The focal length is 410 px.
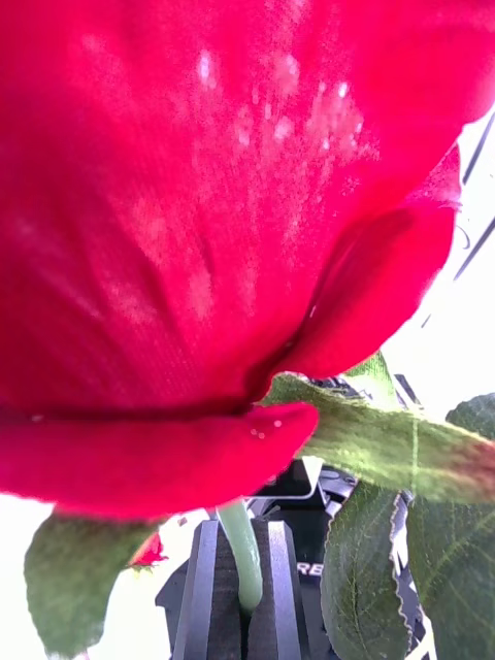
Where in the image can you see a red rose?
(207,207)

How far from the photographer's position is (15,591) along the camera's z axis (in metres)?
0.442
